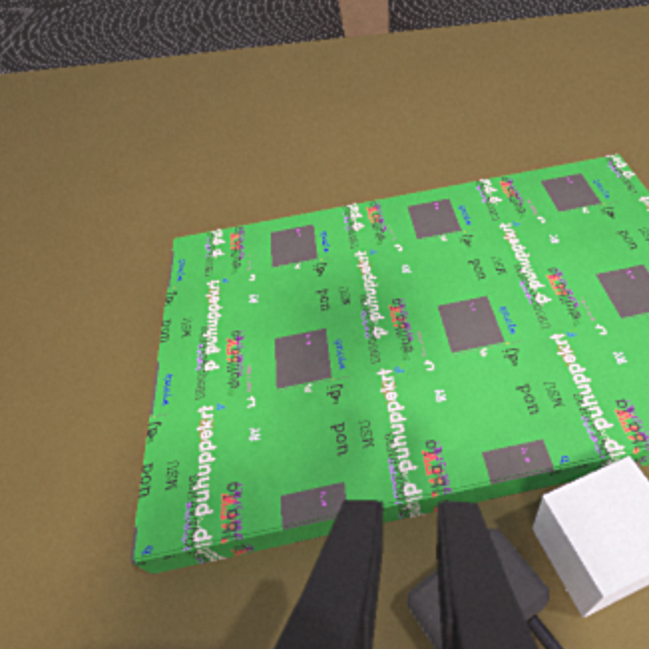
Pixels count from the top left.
[request] Report the depth value at point 245,162.
[reply] 356 millimeters
[request] How far is the book located at 438,359 from where the picture was taken?
[reply] 202 millimeters
[request] What is the Euclidean distance between the book located at 438,359 and the cube located at 610,536?
[reply] 92 millimeters
[request] The cube located at 610,536 — depth?
[reply] 130 millimeters
[request] How far off is point 72,534 from whoever took this picture?
[reply] 208 millimeters
[request] At what distance from the camera does point 156,100 appear?
[reply] 437 millimeters
[request] Could you estimate how far point 24,305 is from the camera?
[reply] 304 millimeters
